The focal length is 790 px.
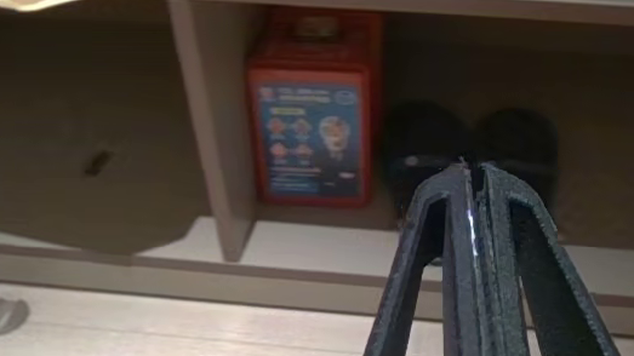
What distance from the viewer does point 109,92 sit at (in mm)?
1184

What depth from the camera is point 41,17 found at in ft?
4.360

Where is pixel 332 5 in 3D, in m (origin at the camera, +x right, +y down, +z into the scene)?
(0.015, -0.148, 0.694)

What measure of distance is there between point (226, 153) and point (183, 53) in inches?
5.36

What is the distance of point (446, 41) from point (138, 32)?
18.96 inches

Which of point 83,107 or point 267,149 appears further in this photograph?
point 83,107

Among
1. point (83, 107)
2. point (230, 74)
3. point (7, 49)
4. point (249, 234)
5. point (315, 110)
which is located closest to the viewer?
point (230, 74)

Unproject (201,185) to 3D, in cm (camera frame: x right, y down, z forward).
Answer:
(-14.3, 1.1, 102.5)

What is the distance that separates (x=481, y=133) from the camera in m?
1.036

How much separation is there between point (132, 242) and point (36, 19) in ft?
1.756

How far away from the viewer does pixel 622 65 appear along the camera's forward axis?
1.147m

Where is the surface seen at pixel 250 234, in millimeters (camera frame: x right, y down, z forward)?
(-78, 68, 959)

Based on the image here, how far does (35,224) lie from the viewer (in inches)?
39.23

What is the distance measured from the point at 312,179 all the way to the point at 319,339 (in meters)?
0.192

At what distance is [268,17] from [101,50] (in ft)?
1.393

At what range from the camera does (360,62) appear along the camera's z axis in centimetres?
88.1

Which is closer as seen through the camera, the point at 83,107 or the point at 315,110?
the point at 315,110

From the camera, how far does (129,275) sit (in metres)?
0.970

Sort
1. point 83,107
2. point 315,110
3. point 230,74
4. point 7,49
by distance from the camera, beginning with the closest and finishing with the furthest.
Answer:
point 230,74 < point 315,110 < point 83,107 < point 7,49

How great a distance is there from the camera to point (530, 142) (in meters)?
1.008

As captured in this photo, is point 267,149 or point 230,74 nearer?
point 230,74

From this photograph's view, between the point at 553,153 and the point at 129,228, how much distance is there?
540 millimetres

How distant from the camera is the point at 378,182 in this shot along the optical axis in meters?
1.009
